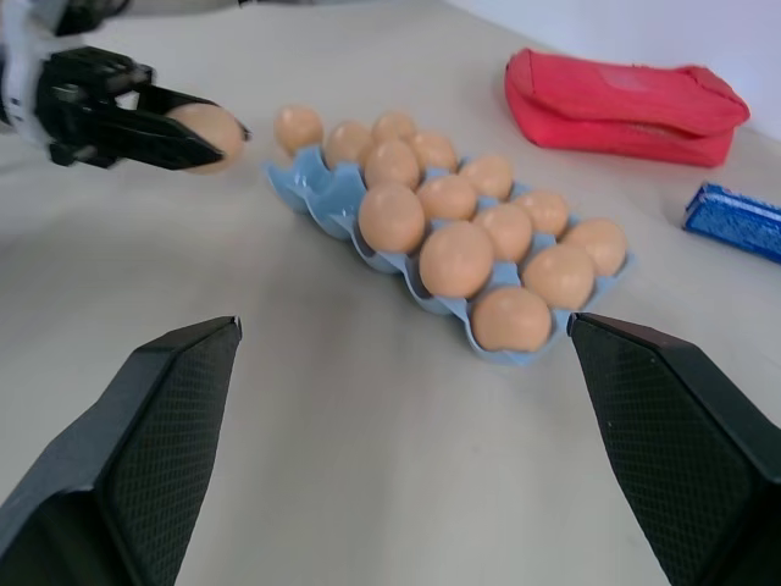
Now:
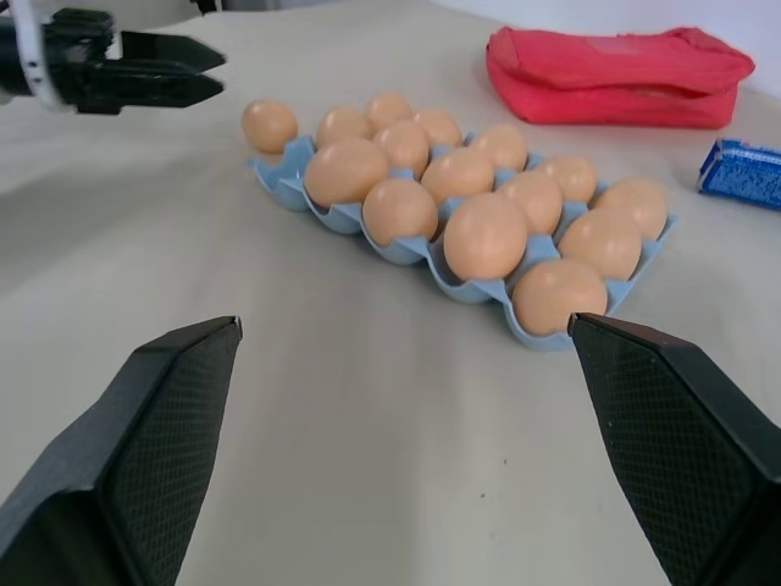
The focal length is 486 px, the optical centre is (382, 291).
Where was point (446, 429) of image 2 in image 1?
[397, 422]
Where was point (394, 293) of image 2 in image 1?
[375, 299]
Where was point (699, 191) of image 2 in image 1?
[683, 227]
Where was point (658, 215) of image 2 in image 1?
[616, 255]
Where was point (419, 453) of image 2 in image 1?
[370, 440]
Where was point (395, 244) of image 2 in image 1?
[379, 256]
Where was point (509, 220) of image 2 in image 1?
[478, 247]
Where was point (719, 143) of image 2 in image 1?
[704, 186]
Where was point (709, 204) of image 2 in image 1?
[690, 241]
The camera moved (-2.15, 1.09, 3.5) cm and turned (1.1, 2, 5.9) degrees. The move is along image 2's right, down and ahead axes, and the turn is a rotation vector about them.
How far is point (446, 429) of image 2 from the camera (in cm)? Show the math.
Match in image 1: (397, 422)
Lens distortion: small
With the camera's turn undone = (397, 422) rotated by (-1.1, -2, -5.9) degrees = (394, 431)
Parallax in x = 394 - 446 = -52 px
Pixels from centre = 394 - 382 = 12 px
Depth = (focal length · move right - pixels from centre · move ahead) / parallax = (486 · (-2.15) - 12 · 3.5) / (-52) = (-1044.9 - 42) / (-52) = -1086.9 / (-52) = 20.9 cm
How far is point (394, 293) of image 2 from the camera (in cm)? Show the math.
Match in image 1: (375, 299)
Lens distortion: small
With the camera's turn undone = (375, 299) rotated by (-1.1, -2, -5.9) degrees = (359, 310)
Parallax in x = 359 - 394 = -35 px
Pixels from centre = 359 - 382 = -23 px
Depth = (focal length · move right - pixels from centre · move ahead) / parallax = (486 · (-2.15) - (-23) · 3.5) / (-35) = (-1044.9 - (-80.5)) / (-35) = -964.4 / (-35) = 27.6 cm
